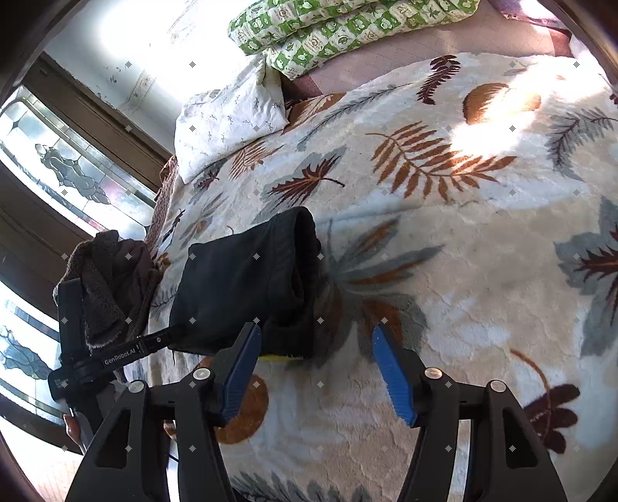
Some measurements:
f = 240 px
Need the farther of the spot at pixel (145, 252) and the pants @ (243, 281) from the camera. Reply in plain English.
Between the spot at pixel (145, 252) and the pants @ (243, 281), the more distant from the lens is the spot at pixel (145, 252).

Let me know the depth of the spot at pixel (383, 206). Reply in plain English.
Looking through the camera, the spot at pixel (383, 206) is about 218 mm away.

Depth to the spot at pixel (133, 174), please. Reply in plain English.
The distance between the lens and the spot at pixel (133, 174) is 845 mm.

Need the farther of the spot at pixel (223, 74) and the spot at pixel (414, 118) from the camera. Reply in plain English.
Of the spot at pixel (223, 74) and the spot at pixel (414, 118), the more remote from the camera is the spot at pixel (223, 74).

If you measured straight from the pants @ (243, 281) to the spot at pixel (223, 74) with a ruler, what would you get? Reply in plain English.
The straight-line distance between the pants @ (243, 281) and the spot at pixel (223, 74) is 820 mm.

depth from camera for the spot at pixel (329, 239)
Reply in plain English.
The depth at the spot at pixel (329, 239) is 233 mm.

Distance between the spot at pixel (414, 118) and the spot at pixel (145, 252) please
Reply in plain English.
Taking depth into account, the spot at pixel (414, 118) and the spot at pixel (145, 252) are 610 mm apart.

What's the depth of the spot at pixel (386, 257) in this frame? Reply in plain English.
Relative to the camera, the spot at pixel (386, 257) sits at a depth of 191 mm.

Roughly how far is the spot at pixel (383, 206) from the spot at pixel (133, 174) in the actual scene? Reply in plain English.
A string stretched from the spot at pixel (383, 206) to the spot at pixel (133, 174) would measure 1205 mm.

